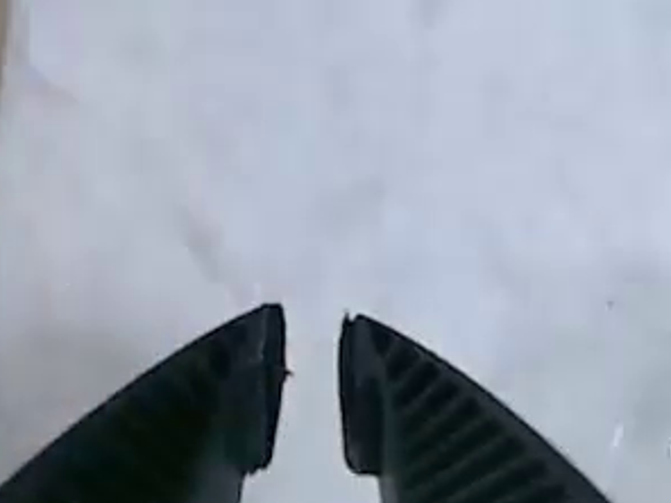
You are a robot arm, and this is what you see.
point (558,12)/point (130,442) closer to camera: point (130,442)
